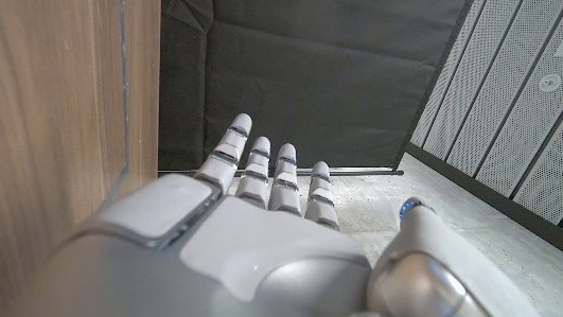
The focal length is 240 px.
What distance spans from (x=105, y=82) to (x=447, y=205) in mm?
1267

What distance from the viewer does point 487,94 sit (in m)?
1.178

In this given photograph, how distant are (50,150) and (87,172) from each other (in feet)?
0.222

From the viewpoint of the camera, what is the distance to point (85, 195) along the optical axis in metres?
0.248

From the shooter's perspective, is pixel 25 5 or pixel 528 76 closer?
pixel 25 5

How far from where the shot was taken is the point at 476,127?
1.221 m

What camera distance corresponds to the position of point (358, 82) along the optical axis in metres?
0.718

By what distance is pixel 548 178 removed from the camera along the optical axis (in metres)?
0.932

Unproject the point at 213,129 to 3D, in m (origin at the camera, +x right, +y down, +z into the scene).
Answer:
(-0.184, -0.073, 0.674)

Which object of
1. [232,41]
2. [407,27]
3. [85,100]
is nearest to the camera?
[85,100]

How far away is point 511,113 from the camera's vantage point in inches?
42.18

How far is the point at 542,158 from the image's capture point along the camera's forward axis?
95.4cm

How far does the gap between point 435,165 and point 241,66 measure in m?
1.405

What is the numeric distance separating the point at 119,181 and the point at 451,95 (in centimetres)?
167.9

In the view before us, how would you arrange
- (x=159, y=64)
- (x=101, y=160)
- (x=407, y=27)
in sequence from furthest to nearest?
(x=407, y=27)
(x=159, y=64)
(x=101, y=160)

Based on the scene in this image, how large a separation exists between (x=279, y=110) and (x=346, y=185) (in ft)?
1.515

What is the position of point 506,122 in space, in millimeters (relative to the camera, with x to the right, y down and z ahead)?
(1147, -170, 1090)

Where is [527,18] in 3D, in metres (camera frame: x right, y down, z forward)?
(1.204, -0.633, 1.033)

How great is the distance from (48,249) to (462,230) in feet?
3.698

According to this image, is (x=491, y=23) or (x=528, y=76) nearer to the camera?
(x=528, y=76)

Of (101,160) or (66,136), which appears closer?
(66,136)

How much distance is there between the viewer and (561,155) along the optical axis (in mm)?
897

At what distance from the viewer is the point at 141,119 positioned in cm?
43.3
